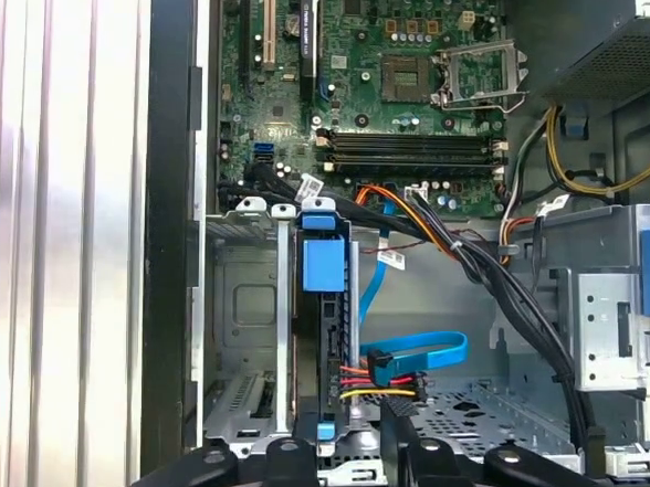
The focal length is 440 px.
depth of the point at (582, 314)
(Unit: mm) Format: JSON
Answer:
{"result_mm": 226}
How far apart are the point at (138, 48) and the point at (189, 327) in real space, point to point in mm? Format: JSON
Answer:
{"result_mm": 297}
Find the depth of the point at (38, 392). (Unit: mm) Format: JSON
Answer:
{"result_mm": 359}
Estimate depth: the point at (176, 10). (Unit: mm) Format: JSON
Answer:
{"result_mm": 211}
